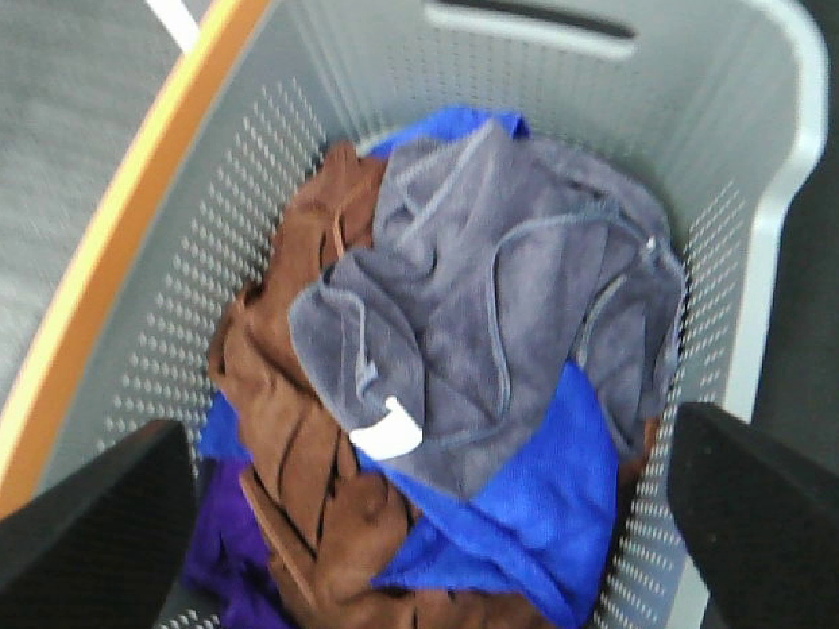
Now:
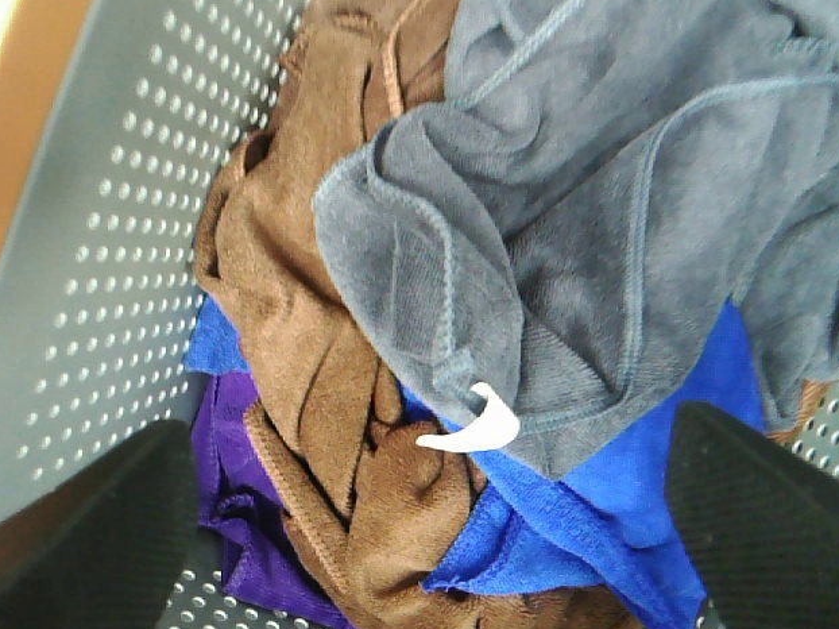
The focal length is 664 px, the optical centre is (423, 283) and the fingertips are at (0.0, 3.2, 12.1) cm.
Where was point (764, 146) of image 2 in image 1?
[560, 256]
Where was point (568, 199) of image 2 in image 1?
[455, 302]
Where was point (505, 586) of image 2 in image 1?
[433, 579]
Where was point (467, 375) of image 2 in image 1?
[382, 392]
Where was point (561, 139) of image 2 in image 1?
[447, 268]
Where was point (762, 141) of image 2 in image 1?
[558, 252]
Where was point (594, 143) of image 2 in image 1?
[466, 267]
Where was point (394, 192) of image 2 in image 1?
[335, 293]
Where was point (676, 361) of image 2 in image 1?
[535, 400]
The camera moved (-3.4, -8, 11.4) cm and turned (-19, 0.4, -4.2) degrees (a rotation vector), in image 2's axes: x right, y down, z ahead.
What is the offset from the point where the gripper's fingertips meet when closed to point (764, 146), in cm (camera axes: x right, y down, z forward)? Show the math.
Match in image 1: (560, 256)
Lens distortion: small
Without the rotation = (560, 256) rotated by (19, -0.4, 4.2) degrees = (575, 35)
Shift in x = 575 - 764 = -189 px
Pixels from centre = 575 - 423 = 152 px
Depth = (focal length * move right - pixels from centre * move ahead) / shift = (664 * (-3.4) - 152 * 11.4) / (-189) = (-2257.6 - 1732.8) / (-189) = -3990.4 / (-189) = 21.1 cm
Right of the camera = (x - centre x) * depth / focal length = (764 - 423) * 21.1 / 664 = 10.8 cm
Down from the camera = (y - centre y) * depth / focal length = (146 - 283) * 21.1 / 664 = -4.4 cm
From the fingertips = (right, down, depth) - fingertips = (10.8, -4.4, 21.1) - (0.0, 3.2, 12.1) = (10.8, -7.6, 9.0) cm
If I closed now, would that point be between the fingertips? no
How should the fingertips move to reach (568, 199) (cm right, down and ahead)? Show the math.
Match in image 1: (455, 302)
Lens distortion: small
Without the rotation = (455, 302) rotated by (19, -0.4, 4.2) degrees = (459, 78)
Shift in y = 78 - 199 = -121 px
Pixels from centre = 78 - 283 = -205 px
Depth = (focal length * move down - pixels from centre * move ahead) / shift = (664 * (-8) - (-205) * 11.4) / (-121) = (-5312 - (-2337)) / (-121) = -2975 / (-121) = 24.6 cm
Right of the camera = (x - centre x) * depth / focal length = (568 - 423) * 24.6 / 664 = 5.4 cm
Down from the camera = (y - centre y) * depth / focal length = (199 - 283) * 24.6 / 664 = -3.1 cm
From the fingertips = (right, down, depth) - fingertips = (5.4, -3.1, 24.6) - (0.0, 3.2, 12.1) = (5.4, -6.3, 12.5) cm
If I closed now, would that point be between the fingertips? no
